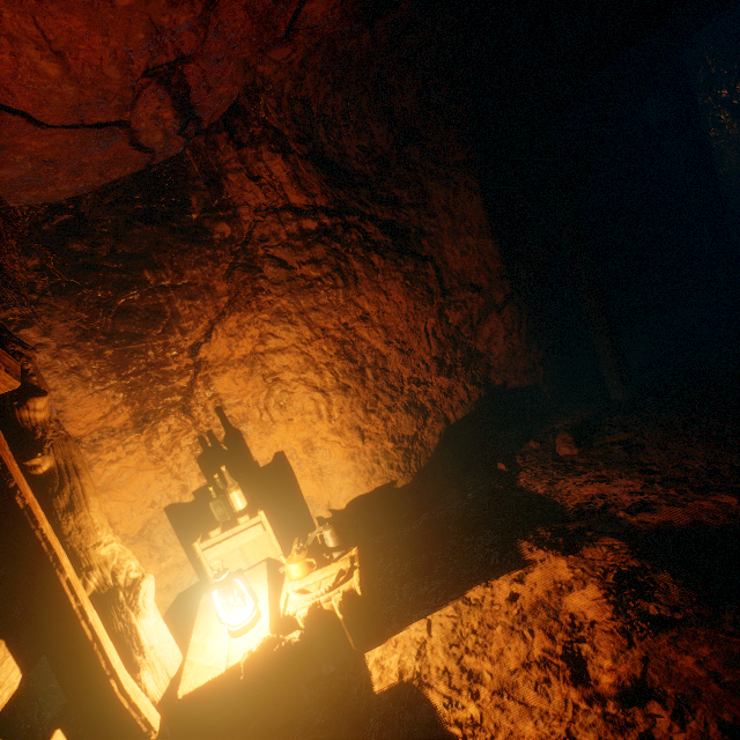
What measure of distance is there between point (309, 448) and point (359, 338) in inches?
55.0

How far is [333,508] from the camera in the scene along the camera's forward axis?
13.8 feet

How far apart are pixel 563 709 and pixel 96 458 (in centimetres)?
419

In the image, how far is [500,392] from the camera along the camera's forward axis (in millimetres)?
5508

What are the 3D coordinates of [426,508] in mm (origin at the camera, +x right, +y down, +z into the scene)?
(641, 1578, 4227)

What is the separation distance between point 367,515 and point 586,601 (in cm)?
223

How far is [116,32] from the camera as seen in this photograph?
227 cm

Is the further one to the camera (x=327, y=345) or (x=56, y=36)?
(x=327, y=345)

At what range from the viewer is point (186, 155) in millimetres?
3709

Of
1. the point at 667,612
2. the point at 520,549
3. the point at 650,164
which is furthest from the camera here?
the point at 650,164

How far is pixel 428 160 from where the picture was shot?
173 inches

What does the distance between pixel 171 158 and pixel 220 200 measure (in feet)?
1.94

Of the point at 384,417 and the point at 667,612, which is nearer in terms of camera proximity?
the point at 667,612

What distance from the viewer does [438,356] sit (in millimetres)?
4926

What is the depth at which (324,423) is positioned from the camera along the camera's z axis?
4.16 metres

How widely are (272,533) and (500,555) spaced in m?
2.00

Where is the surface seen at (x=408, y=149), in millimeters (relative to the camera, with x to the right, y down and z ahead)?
(454, -2579, 4332)

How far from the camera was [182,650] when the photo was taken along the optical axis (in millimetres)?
3699

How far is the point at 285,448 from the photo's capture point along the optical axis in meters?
4.29

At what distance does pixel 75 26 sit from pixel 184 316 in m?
2.39

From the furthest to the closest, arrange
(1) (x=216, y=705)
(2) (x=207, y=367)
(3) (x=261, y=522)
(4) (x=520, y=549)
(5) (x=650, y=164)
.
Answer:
1. (5) (x=650, y=164)
2. (2) (x=207, y=367)
3. (3) (x=261, y=522)
4. (4) (x=520, y=549)
5. (1) (x=216, y=705)

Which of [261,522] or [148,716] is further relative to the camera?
[261,522]

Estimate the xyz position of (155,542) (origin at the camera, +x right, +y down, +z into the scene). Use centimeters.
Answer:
(-229, 185, 396)
